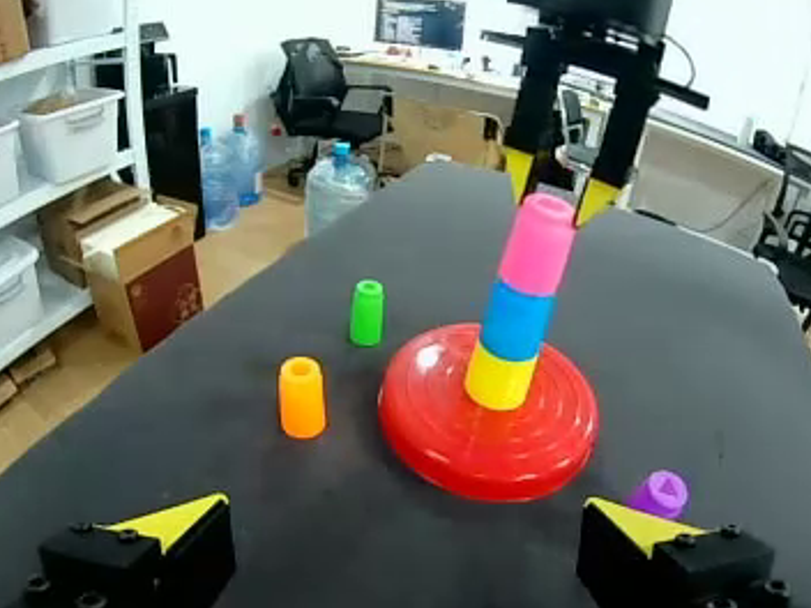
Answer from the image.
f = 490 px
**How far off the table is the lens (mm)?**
271 mm.

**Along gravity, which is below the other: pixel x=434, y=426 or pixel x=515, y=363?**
Pixel x=434, y=426.

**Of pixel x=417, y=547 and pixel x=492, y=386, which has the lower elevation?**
Pixel x=417, y=547.

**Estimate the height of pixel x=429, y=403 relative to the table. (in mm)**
26 mm.

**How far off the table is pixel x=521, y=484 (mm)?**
17 mm.

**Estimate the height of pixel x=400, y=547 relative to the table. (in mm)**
0 mm.

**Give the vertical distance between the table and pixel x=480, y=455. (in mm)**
24 mm.

